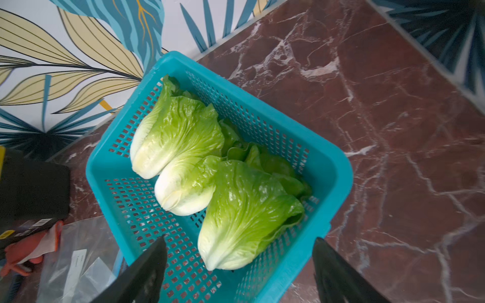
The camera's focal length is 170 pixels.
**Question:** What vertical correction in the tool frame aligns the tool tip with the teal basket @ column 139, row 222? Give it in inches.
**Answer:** 5.4 down

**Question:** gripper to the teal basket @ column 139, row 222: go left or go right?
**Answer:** left

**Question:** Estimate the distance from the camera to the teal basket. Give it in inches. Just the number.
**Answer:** 10.9

